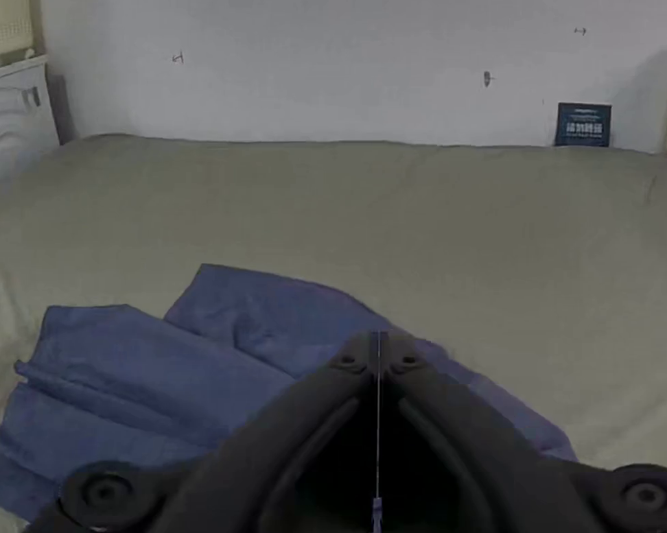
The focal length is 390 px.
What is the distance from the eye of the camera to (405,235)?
2.067ft

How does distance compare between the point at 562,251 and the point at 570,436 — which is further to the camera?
the point at 562,251

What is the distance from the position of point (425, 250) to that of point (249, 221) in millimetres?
320

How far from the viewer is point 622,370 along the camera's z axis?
1.161 ft

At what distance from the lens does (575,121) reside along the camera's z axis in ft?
3.030

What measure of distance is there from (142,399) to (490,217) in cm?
59.9

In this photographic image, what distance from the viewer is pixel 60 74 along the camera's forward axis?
4.066 feet

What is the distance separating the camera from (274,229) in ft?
2.212

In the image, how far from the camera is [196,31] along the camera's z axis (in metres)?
1.022

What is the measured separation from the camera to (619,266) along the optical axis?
48.5 centimetres

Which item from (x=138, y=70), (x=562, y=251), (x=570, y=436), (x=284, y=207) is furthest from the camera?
(x=138, y=70)

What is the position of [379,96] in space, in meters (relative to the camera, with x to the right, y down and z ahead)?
(0.127, -0.477, 1.021)

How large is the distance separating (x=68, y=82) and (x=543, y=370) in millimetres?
1776

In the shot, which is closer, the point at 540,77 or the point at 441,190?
the point at 441,190

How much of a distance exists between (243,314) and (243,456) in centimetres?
43.2

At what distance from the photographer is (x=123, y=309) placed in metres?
0.498

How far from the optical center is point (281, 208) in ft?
2.425

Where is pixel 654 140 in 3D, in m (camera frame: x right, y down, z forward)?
(0.990, -0.332, 0.883)

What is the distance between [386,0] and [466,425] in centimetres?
107.9

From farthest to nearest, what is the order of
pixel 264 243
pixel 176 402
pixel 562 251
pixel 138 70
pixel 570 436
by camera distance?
1. pixel 138 70
2. pixel 264 243
3. pixel 562 251
4. pixel 176 402
5. pixel 570 436

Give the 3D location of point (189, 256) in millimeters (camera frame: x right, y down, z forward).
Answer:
(-233, -9, 616)

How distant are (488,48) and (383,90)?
1.053 ft
